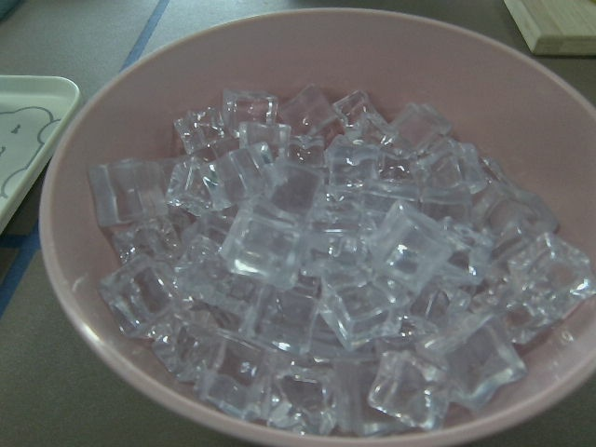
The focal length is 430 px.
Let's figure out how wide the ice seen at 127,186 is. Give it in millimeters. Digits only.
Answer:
29
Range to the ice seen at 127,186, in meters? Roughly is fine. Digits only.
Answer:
0.18
